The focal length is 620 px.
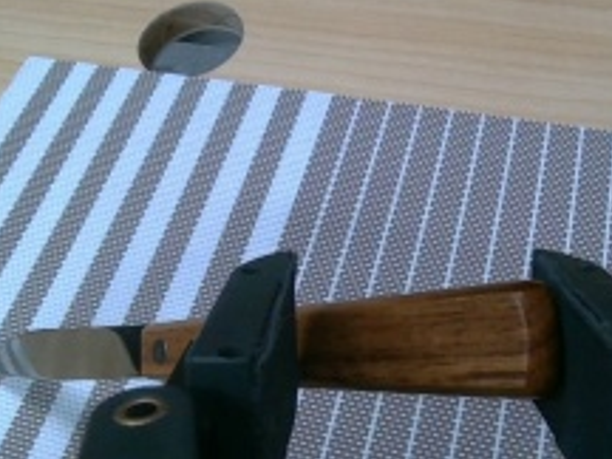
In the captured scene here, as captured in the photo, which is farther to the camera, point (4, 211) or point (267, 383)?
point (4, 211)

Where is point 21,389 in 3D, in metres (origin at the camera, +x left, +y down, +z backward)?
(0.097, 0.055, -0.219)

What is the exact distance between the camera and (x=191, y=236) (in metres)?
0.24

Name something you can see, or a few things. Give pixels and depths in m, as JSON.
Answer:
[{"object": "handle", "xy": [417, 341], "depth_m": 0.094}]

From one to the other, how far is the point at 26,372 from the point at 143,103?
0.13 metres

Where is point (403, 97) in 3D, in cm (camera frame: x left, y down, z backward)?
(-4.1, -5.4, -25.5)

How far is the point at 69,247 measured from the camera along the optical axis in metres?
0.25

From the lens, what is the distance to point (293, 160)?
24.9 cm

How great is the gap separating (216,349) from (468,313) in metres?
0.04

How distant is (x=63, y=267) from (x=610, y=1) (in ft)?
0.83

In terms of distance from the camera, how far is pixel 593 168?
223 mm

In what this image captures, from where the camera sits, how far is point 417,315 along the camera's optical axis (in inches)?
3.74

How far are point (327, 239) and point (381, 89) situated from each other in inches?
2.92

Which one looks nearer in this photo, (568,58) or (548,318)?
(548,318)

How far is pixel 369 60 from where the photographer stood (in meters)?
0.27

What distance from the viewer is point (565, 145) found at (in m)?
0.23

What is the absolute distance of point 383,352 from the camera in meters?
0.10

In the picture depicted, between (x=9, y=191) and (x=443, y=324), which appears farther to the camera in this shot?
(x=9, y=191)
